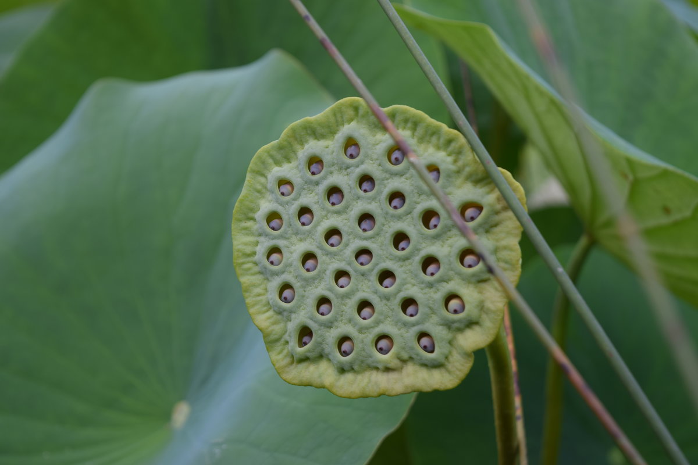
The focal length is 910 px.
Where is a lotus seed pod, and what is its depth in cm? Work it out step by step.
Pixel: (370, 254)
Edge pixels: (316, 116), (425, 390)
Span in pixels = √((425 - 316)² + (390 - 116)²) = 295 px
True span ≈ 10.0 cm
Depth = focal length · true span / span in pixels = 910 · 10.0 / 295 = 30.8 cm
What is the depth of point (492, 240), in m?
0.298
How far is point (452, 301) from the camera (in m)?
0.301
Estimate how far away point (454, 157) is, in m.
0.301
